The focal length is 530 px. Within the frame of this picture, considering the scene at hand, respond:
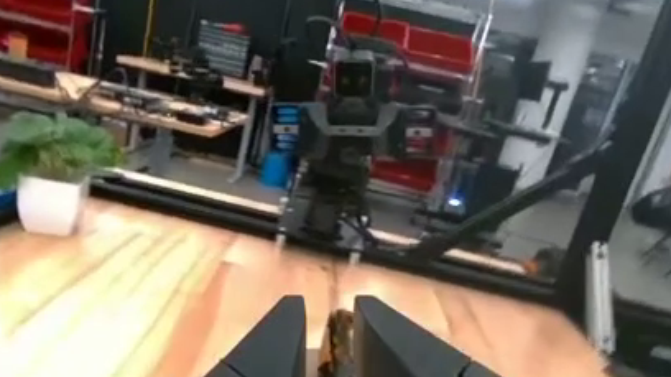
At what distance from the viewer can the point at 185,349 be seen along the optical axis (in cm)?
43.3

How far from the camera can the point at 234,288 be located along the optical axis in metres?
0.575

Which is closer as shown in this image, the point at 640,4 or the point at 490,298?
the point at 490,298

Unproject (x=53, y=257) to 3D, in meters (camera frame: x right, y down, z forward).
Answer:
(-0.299, 0.072, 0.531)

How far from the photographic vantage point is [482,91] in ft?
14.208

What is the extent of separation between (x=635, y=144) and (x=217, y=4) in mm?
4458

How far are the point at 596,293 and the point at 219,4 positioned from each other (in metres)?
4.514

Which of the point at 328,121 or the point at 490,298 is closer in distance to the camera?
the point at 328,121

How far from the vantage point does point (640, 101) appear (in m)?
0.718

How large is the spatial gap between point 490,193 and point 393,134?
382.7cm

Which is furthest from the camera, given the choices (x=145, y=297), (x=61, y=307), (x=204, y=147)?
(x=204, y=147)

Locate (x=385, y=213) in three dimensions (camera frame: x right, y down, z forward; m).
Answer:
(0.372, 0.198, 4.181)

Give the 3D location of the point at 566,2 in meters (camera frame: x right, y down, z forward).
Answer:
(1.851, -1.494, 4.634)

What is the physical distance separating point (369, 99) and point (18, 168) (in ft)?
1.284

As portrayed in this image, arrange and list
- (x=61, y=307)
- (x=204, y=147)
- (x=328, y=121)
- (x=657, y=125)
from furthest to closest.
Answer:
(x=204, y=147), (x=657, y=125), (x=328, y=121), (x=61, y=307)

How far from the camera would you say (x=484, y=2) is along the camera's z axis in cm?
470.7

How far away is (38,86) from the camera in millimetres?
2005

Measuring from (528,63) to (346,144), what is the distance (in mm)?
4056

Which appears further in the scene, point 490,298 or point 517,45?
point 517,45

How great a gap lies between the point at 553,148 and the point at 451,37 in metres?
1.230

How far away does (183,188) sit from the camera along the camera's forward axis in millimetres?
907

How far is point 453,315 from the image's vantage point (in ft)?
2.172

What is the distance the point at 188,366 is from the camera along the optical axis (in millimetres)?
411
